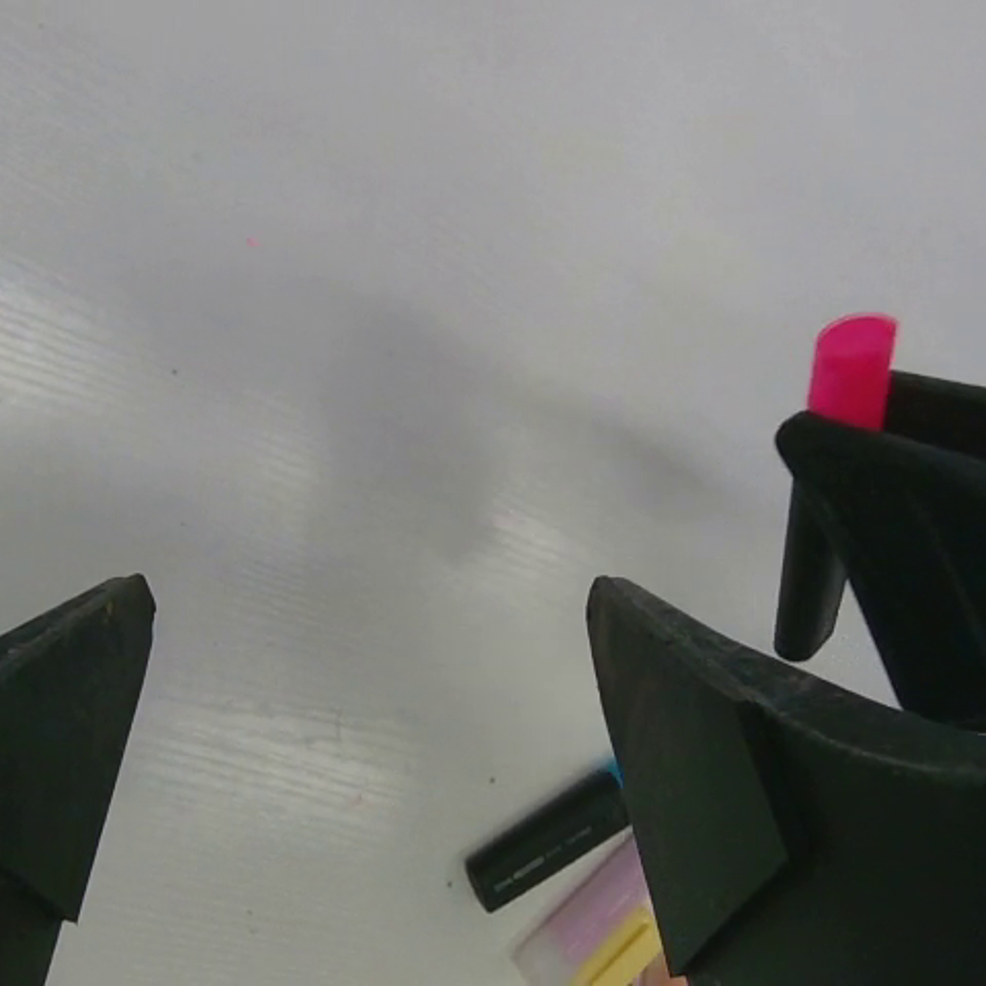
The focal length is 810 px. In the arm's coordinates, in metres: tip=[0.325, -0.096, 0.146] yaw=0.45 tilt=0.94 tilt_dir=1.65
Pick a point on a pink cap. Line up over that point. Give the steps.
Pink cap: pixel (851, 370)
Where the gripper would land: (211, 541)
Error right in the image ≈ 0.121 m
Error up in the image ≈ 0.045 m
Image right, in the arm's axes = (cos(yaw), sin(yaw)) = (cos(0.45), sin(0.45)) = (0.900, 0.435)
Image up, in the arm's axes = (-sin(yaw), cos(yaw)) = (-0.435, 0.900)
Move = error right × image right + error up × image up = 0.121 × (0.900, 0.435) + 0.045 × (-0.435, 0.900) = (0.089, 0.093) m
Target = tip + move = (0.325, -0.096) + (0.089, 0.093) = (0.414, -0.003) m
Distance to move = √(0.089² + 0.093²) = 0.129 m
Lined up before moving (within 0.02 m)? 0.129 ≥ 0.02, so no
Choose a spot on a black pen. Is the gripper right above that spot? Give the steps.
Black pen: pixel (549, 839)
Where the gripper would land: (211, 541)
Error right in the image ≈ 0.134 m
Error up in the image ≈ -0.128 m
Image right, in the arm's axes = (cos(yaw), sin(yaw)) = (cos(0.45), sin(0.45)) = (0.900, 0.435)
Image up, in the arm's axes = (-sin(yaw), cos(yaw)) = (-0.435, 0.900)
Move = error right × image right + error up × image up = 0.134 × (0.900, 0.435) + (-0.128) × (-0.435, 0.900) = (0.176, -0.057) m
Target = tip + move = (0.325, -0.096) + (0.176, -0.057) = (0.501, -0.153) m
Distance to move = √(0.176² + (-0.057)²) = 0.185 m
Lined up (within 0.02 m)? 0.185 ≥ 0.02, so no
